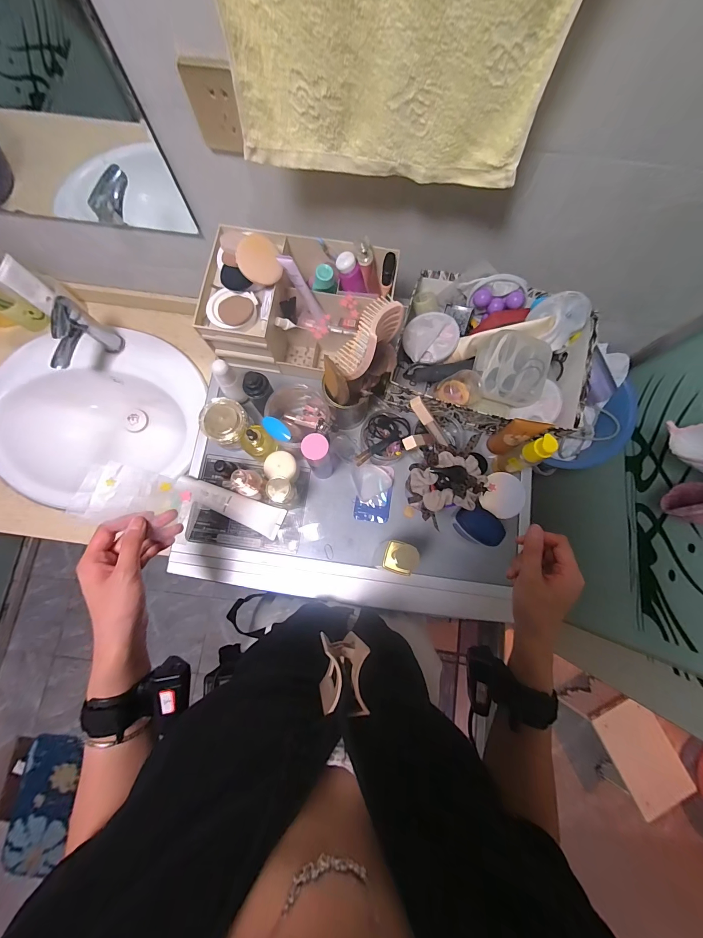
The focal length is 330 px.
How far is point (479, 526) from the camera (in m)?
0.479
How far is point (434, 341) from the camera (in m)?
0.539
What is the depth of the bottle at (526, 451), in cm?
50.6
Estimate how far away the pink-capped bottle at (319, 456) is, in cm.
49.9
